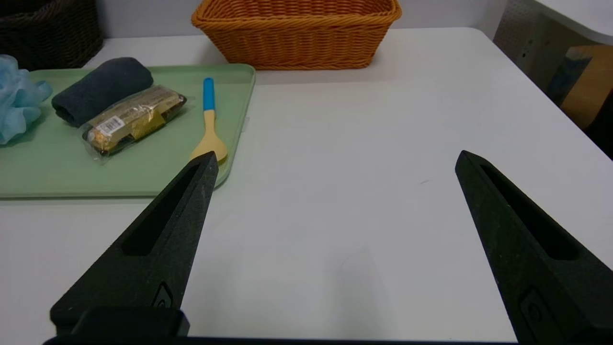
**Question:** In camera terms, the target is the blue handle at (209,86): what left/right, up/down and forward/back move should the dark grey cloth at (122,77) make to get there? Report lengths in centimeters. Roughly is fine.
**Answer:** 11 to the right, 1 down, 1 forward

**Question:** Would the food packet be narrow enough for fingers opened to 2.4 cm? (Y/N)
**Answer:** N

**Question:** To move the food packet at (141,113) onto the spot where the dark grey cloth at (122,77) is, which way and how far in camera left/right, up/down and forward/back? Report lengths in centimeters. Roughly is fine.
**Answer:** 5 to the left, 6 up, 5 forward

